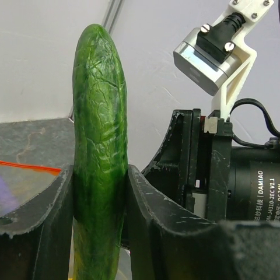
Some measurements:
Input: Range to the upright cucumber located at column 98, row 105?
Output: Approximately 12.0 cm.
